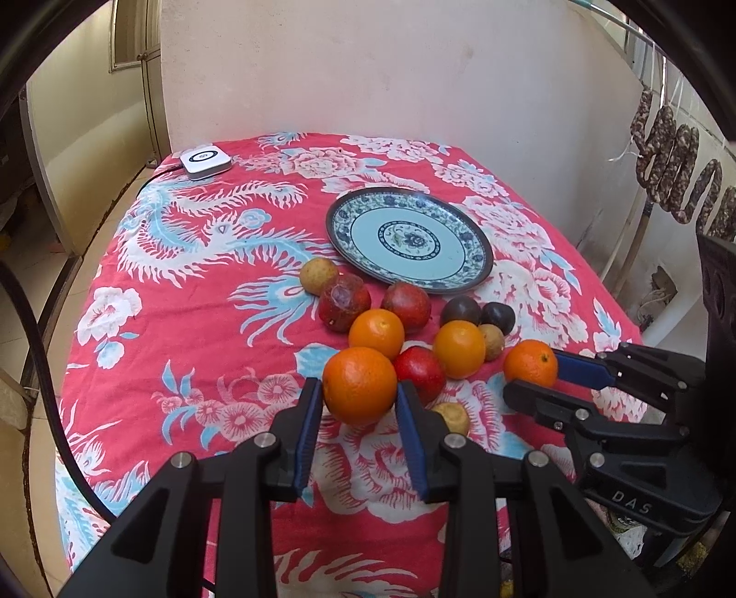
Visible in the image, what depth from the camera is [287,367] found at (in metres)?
0.155

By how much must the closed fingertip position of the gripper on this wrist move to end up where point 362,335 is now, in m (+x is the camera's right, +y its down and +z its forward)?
(0.004, -0.024, 0.013)

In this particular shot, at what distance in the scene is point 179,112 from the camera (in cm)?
29.7

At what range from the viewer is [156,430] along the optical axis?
11.8 cm

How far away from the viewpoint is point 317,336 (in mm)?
171

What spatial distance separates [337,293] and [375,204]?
150 millimetres

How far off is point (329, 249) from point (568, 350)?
0.221 metres

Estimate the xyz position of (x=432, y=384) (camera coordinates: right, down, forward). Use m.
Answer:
(0.039, 0.035, 0.136)

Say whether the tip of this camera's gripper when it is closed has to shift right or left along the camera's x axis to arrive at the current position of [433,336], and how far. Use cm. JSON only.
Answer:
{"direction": "right", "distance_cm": 5.2}

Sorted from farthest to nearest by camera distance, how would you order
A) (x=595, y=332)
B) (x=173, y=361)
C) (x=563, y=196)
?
(x=563, y=196) → (x=595, y=332) → (x=173, y=361)

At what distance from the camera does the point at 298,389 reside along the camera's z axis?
0.149 meters

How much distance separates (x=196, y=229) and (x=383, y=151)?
1.052 feet

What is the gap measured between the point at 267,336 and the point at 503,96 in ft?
2.087

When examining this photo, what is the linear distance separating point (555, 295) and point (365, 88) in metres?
0.426

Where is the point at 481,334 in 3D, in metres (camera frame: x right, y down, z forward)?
(0.073, 0.012, 0.149)

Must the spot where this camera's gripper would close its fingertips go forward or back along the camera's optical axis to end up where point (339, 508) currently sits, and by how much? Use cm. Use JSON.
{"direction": "back", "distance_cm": 1.9}

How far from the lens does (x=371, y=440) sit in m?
0.135

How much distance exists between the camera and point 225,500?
5.2 cm

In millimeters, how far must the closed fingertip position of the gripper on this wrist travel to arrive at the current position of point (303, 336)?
55

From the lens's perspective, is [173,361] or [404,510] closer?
[404,510]

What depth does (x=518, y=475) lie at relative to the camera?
6.3 centimetres

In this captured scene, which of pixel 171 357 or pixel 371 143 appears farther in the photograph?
pixel 371 143

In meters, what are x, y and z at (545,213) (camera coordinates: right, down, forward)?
(0.600, -0.319, 0.697)

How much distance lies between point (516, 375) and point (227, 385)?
161 mm

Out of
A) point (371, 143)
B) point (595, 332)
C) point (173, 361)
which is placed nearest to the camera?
point (173, 361)

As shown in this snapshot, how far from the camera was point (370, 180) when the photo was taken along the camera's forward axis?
31.9 centimetres
